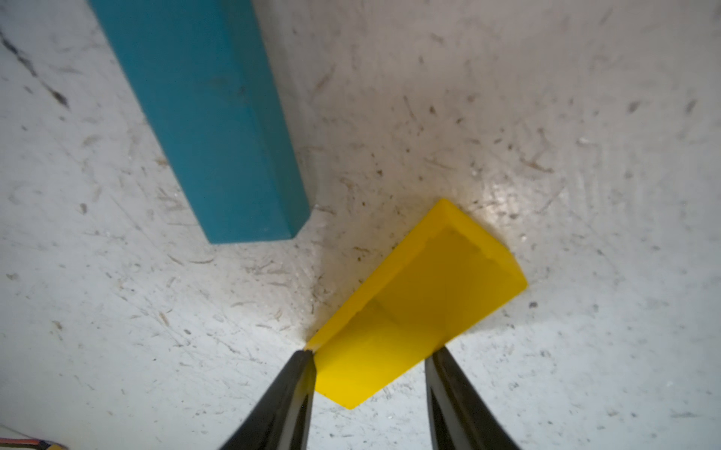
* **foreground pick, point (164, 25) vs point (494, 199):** point (164, 25)
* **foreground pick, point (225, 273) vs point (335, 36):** point (335, 36)
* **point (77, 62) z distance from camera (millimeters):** 70
